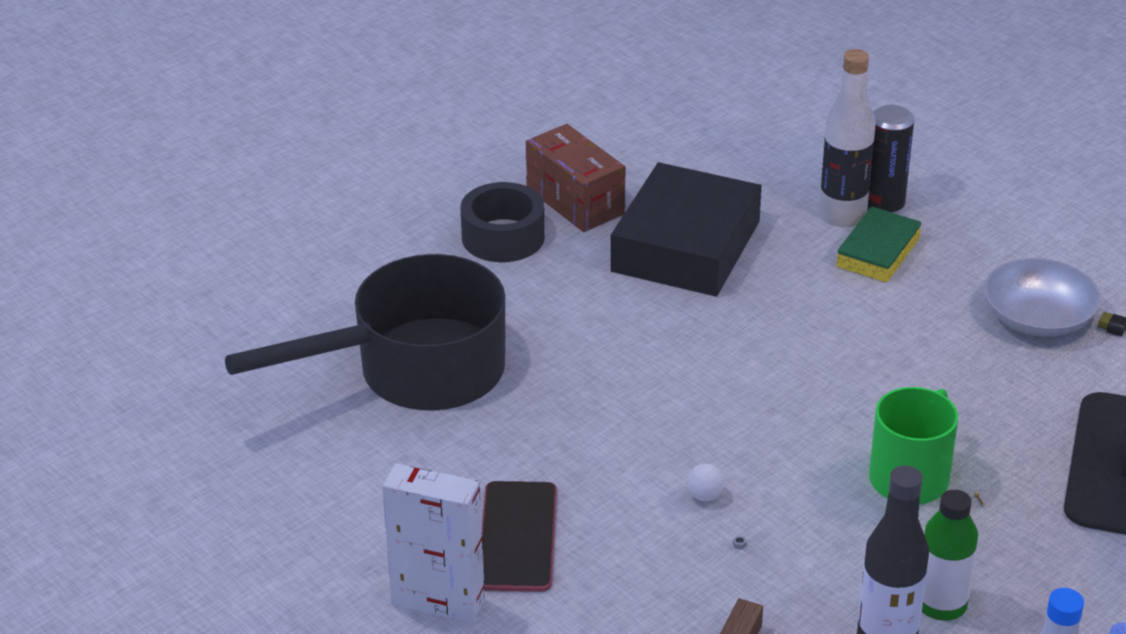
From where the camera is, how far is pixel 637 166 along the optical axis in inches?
112.17

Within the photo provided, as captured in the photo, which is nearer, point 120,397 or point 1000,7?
point 120,397

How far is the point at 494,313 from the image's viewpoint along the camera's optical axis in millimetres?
2541

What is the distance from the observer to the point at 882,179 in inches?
107.29

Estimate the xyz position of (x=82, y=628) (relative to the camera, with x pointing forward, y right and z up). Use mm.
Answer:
(2214, -484, -314)

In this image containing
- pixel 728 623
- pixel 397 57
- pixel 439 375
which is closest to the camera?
pixel 728 623

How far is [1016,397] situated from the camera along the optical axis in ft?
8.15

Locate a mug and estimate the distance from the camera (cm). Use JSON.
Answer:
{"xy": [914, 438], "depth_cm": 229.2}

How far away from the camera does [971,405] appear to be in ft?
8.12

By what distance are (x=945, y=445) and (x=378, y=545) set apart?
0.60 m

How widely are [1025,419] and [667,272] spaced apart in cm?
46.2

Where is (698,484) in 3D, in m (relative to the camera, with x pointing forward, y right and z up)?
(2.329, 0.144, -0.178)

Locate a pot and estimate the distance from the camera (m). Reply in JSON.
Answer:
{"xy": [415, 316], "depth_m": 2.590}

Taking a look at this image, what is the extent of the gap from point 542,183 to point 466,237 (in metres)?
0.14

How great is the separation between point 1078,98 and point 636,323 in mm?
776

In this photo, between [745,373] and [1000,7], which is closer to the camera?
[745,373]

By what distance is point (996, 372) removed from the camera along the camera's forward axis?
251.7 centimetres

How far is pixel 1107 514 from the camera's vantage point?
2.32 metres

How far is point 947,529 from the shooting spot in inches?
84.62
